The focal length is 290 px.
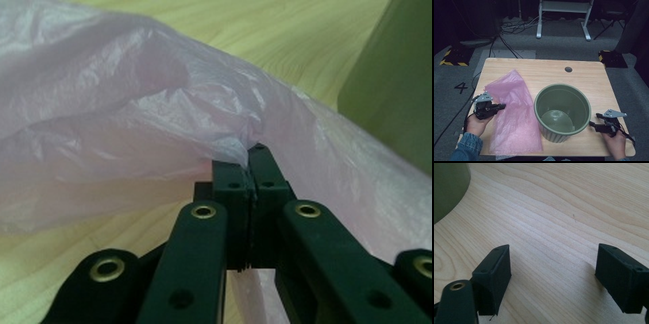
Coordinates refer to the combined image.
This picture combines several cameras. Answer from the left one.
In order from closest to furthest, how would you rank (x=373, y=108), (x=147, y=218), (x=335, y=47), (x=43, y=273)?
(x=43, y=273), (x=147, y=218), (x=373, y=108), (x=335, y=47)

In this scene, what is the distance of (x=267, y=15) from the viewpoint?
35.8 cm

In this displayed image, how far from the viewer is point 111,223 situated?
0.178 meters

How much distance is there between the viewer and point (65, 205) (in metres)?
0.169

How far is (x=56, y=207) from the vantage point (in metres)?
0.168

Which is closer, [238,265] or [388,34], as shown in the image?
[238,265]

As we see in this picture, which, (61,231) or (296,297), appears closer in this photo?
(296,297)

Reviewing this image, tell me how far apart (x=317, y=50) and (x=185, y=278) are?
337 millimetres

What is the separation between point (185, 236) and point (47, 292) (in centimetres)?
12.8

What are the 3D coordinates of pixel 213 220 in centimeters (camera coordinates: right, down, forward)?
(-0.1, 1.5, 7.3)

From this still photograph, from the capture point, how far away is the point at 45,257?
0.160 metres

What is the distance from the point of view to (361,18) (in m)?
0.399

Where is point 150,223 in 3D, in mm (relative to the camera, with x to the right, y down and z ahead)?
(-41, 38, 182)

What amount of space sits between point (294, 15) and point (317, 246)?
0.377 meters

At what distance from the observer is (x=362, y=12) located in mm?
409

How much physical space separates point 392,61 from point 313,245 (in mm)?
196

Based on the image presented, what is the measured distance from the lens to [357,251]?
0.060 m
